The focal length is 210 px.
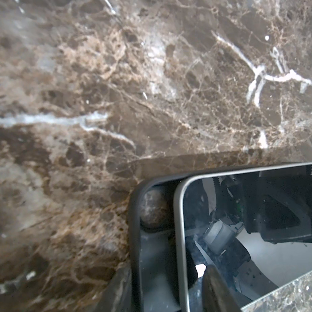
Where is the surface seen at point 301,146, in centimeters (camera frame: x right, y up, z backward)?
(12.4, 0.8, -17.0)

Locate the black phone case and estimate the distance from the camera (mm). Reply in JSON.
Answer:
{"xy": [154, 265], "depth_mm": 100}

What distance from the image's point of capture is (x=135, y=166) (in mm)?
105

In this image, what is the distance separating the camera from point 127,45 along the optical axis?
0.107m

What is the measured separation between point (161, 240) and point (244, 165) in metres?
0.076

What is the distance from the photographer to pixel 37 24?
91 millimetres

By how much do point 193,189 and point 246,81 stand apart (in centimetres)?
9.1

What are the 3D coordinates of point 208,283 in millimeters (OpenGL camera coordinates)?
(21, -48, -80)

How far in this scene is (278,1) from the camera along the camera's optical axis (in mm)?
169

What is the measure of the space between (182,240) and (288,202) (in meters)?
0.084

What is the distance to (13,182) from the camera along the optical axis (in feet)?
0.271

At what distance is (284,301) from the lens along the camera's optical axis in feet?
0.483

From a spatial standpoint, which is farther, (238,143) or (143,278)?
(238,143)

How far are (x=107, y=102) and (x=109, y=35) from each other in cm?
3.2

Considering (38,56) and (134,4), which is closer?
(38,56)

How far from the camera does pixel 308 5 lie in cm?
18.9

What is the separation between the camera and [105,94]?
101 millimetres

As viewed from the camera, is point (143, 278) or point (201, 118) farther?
point (201, 118)
